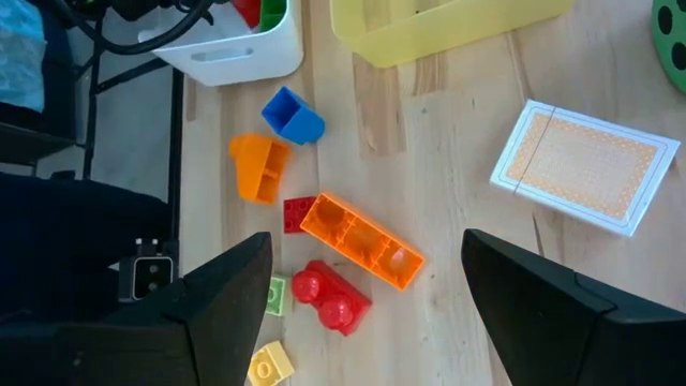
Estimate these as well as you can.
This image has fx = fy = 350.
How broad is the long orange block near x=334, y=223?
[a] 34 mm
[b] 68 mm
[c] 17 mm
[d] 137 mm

a

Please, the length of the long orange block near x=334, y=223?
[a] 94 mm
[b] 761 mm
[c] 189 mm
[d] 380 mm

a

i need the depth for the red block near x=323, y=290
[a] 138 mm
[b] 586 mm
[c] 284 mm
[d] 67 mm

c

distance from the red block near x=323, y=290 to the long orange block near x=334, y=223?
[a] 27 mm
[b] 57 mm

b

